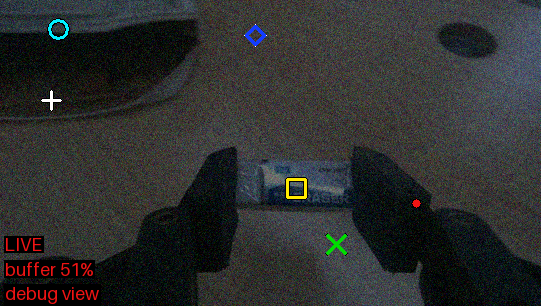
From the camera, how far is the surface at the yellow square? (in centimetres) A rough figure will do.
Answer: It's roughly 9 cm from the lens.
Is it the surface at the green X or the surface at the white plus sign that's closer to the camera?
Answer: That's the surface at the green X.
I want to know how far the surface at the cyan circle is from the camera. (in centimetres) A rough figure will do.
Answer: Maybe 18 cm.
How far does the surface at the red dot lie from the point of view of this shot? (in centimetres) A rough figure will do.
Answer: The surface at the red dot sits about 7 cm away.
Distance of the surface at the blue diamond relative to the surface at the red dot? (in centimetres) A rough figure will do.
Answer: 24 cm
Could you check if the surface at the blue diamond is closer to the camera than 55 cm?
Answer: Yes.
